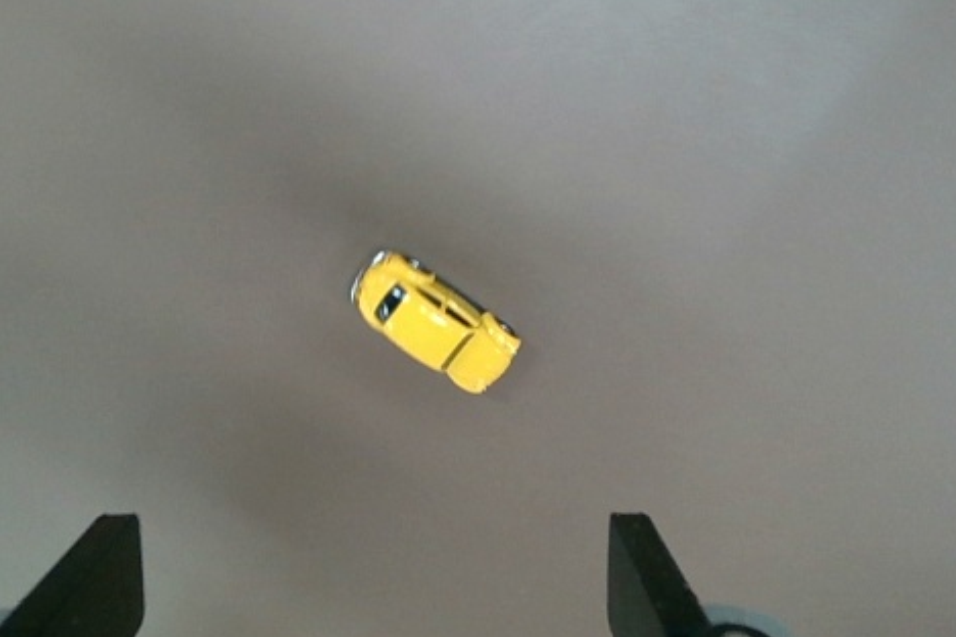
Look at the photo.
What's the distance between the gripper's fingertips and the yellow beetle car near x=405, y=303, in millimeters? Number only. 307
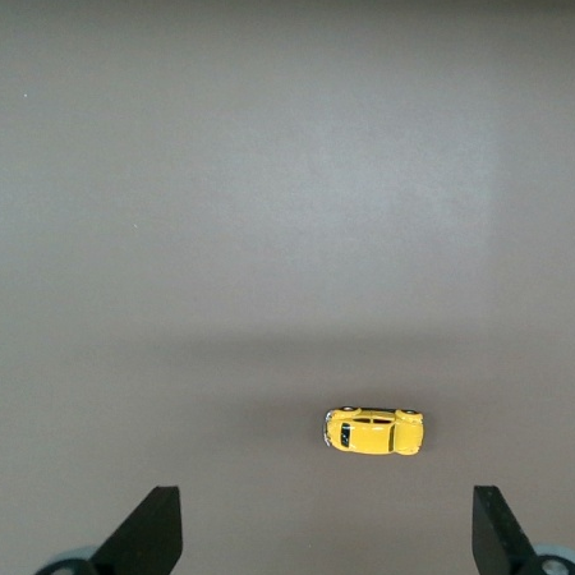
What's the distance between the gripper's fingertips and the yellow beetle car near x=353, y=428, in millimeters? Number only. 368
